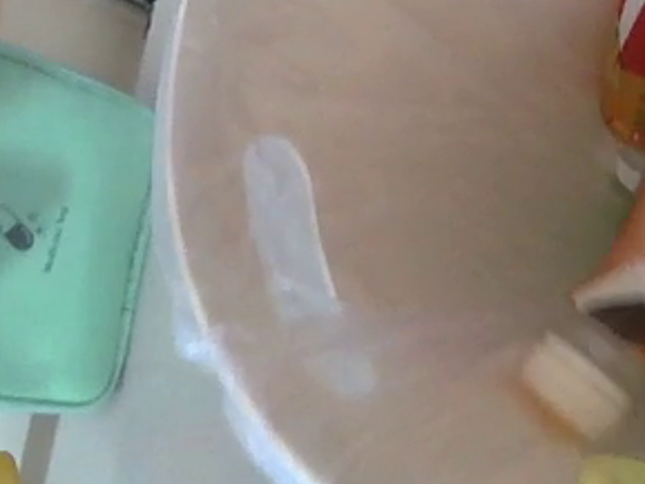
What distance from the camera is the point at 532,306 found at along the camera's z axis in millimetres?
335

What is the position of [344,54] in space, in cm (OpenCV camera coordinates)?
(0.7, -6.2, 28.8)

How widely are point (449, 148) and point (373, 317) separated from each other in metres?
0.097

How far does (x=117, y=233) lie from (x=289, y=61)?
1.513 feet

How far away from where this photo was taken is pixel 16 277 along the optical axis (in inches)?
25.21

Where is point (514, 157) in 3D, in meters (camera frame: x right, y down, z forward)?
(0.076, -0.034, 0.353)

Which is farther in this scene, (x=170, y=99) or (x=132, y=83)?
(x=132, y=83)

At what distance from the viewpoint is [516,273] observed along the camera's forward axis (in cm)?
34.2

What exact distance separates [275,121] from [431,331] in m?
0.080

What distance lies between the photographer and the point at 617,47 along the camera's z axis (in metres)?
0.342

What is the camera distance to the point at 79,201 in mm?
677

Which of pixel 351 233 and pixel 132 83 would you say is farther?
pixel 132 83

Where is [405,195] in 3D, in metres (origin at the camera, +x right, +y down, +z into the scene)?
(0.028, -0.017, 0.306)

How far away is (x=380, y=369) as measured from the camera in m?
0.234

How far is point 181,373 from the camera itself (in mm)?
671

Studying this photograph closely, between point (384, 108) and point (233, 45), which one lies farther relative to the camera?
point (384, 108)

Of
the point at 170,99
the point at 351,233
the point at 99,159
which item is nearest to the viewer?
the point at 170,99

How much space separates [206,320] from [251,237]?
39 millimetres

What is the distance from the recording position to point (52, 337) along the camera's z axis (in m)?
0.665

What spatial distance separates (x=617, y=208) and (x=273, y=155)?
20.2 cm

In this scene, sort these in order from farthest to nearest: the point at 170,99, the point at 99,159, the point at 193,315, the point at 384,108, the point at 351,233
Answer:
the point at 99,159, the point at 384,108, the point at 351,233, the point at 170,99, the point at 193,315

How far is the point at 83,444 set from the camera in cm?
73.3
